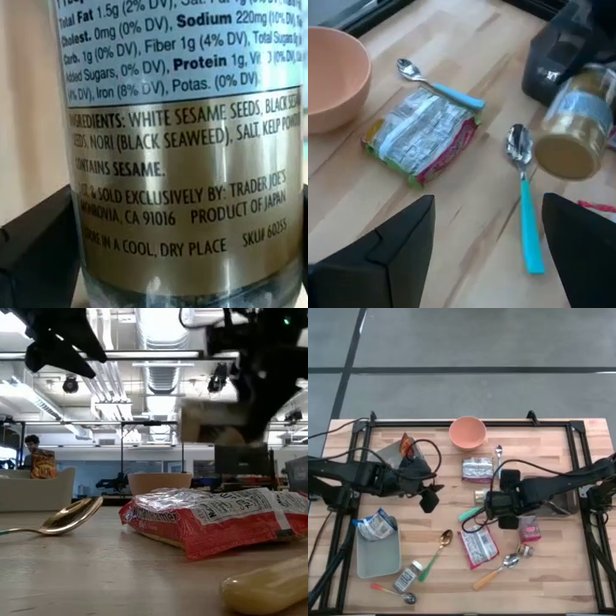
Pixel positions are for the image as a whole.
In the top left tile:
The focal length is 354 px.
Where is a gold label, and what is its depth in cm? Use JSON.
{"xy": [181, 132], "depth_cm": 6.6}
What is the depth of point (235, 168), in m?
0.070
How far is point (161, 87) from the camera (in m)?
0.065
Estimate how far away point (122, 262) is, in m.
0.075
